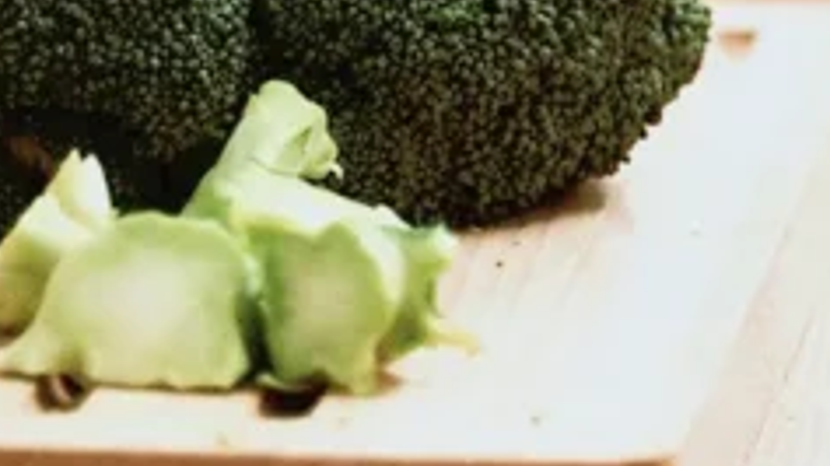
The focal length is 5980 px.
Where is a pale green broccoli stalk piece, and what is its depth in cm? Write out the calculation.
Pixel: (320, 254)
Endpoints: (243, 113), (386, 366)
Apparent size = sqrt((386 - 243)**2 + (366 - 113)**2) = 291 px
Real size ~ 4.5 cm
Distance = focal length * real size / apparent size = 5980 * 4.5 / 291 = 92.5 cm
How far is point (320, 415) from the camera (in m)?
0.910
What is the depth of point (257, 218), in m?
0.931
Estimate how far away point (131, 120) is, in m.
1.007
